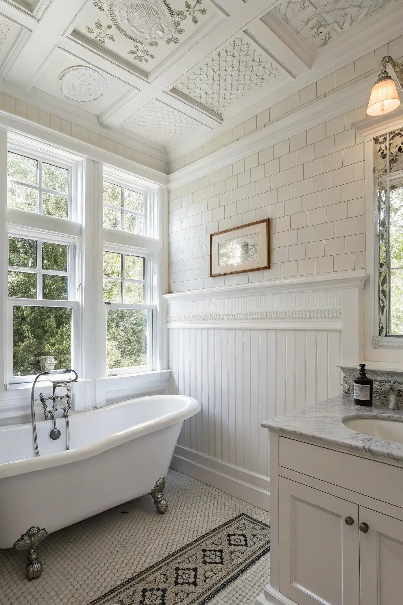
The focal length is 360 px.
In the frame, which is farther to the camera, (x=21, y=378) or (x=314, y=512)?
(x=21, y=378)

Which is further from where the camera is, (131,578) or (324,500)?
(131,578)

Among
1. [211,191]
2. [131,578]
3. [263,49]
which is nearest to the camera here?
[131,578]

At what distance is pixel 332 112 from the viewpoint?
228 cm

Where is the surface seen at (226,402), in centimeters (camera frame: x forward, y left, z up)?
(287, -20, -79)

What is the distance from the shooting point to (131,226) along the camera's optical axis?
3.44 metres

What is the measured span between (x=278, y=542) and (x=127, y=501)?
131cm

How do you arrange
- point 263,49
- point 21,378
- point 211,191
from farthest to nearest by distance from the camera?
point 211,191 → point 21,378 → point 263,49

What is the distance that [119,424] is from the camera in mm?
2881

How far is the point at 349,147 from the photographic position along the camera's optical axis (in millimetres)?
2195

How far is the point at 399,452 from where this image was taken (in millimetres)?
1155

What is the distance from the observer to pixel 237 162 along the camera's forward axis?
2895 mm

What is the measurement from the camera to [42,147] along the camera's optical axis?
9.18 ft

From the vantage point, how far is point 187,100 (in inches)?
107

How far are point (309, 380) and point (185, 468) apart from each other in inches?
59.2

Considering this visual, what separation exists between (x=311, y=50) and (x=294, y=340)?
1.82m

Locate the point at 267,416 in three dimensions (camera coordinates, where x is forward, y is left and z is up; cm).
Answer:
(256, -47, -81)

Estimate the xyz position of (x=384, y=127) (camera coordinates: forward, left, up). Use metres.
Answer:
(2.02, -1.02, 0.98)

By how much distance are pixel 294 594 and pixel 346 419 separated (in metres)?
0.72

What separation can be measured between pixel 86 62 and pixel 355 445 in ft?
8.65

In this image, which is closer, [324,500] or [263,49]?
[324,500]

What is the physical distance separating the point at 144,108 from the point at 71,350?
200cm

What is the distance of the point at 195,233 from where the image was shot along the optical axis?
327cm
